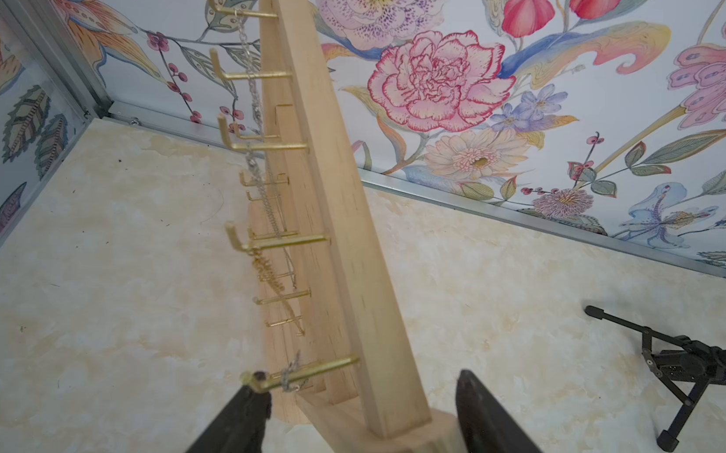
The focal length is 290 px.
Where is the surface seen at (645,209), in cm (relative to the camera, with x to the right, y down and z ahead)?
(44.6, -2.5, 46.1)

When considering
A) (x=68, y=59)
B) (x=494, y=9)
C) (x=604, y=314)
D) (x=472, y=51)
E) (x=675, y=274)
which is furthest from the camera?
(x=675, y=274)

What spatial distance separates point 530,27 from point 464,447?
32.8 cm

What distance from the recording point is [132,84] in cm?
40.5

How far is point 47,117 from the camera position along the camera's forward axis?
37.3cm

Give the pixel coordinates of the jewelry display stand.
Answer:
(348, 221)

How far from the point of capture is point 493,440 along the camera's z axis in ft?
0.230

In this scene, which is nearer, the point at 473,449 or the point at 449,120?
the point at 473,449

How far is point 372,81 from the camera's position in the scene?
343mm

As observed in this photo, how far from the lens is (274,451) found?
0.954 ft

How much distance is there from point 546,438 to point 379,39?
0.469m

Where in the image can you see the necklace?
[251,81]

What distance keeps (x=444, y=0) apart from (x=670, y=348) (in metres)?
0.550

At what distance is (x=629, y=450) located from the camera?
37.4cm

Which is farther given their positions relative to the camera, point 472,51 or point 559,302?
point 559,302

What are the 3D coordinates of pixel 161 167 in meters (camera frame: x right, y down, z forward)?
(-0.260, -0.072, 0.381)

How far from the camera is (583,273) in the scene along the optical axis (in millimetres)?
471

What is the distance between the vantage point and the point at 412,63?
0.319 meters

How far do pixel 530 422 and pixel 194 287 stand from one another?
42.3 cm
